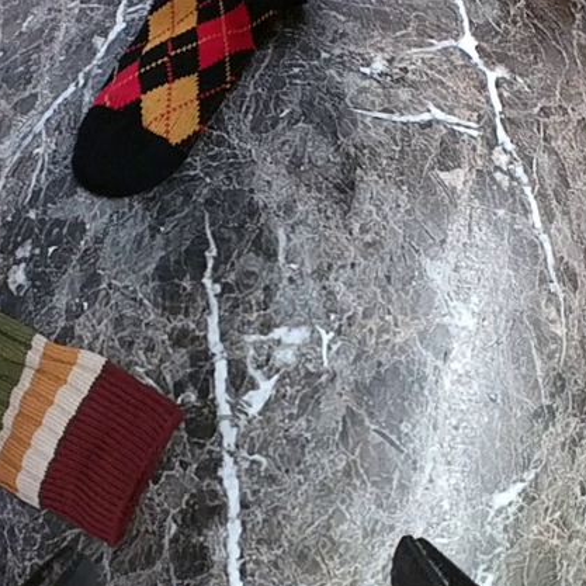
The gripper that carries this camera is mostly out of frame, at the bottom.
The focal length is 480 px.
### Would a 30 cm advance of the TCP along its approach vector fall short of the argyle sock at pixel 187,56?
No.

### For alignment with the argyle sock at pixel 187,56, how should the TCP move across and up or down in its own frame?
Move 2.9 cm left and 11.9 cm up.

